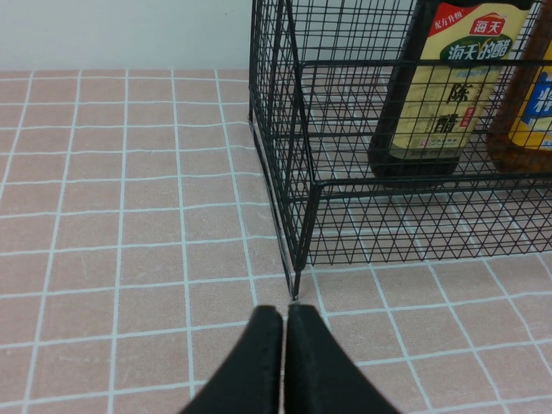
How far does the camera sit from the surface at 378,203? Roughly is fine. Answer: 457 mm
the surface at 444,39 vs the surface at 241,88, which is further away Answer: the surface at 241,88
farther from camera: the surface at 137,267 or the surface at 15,360? Answer: the surface at 137,267
